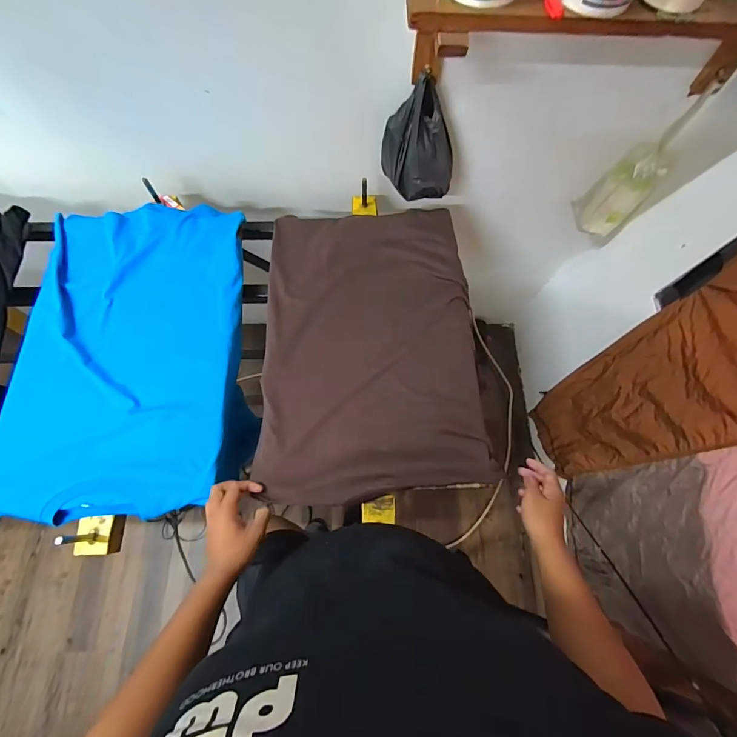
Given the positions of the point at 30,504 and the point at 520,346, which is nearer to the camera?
the point at 30,504

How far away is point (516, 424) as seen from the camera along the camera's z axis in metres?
1.579

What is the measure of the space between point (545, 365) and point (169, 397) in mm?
1246

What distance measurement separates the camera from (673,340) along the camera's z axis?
827mm

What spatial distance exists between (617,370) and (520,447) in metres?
0.650

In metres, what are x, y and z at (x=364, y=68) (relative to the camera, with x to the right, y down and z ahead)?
(-0.011, -0.842, 1.043)

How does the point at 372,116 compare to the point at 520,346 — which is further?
the point at 520,346

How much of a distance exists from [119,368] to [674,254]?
119.9cm

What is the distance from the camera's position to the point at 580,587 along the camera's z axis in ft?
1.595

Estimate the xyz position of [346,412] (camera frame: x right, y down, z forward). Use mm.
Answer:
(-40, 81, 686)

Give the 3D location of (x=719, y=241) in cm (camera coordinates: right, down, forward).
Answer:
(69.2, -25.1, 73.5)

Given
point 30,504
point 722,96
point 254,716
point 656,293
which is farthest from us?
point 656,293

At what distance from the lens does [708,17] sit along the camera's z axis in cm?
46.7

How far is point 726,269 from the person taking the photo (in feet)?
2.362

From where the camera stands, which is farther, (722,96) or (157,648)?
(722,96)

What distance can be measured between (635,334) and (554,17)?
73.8cm

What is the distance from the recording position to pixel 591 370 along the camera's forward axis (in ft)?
3.555

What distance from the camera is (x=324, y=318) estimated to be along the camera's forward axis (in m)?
0.751

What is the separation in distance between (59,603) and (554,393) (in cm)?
185.6

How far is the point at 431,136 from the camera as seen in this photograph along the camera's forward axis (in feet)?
2.438

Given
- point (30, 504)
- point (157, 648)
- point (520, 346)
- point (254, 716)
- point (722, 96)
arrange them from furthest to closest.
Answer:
point (520, 346) → point (722, 96) → point (30, 504) → point (157, 648) → point (254, 716)

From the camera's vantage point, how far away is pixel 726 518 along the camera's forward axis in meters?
0.690

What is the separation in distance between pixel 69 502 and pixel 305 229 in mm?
698
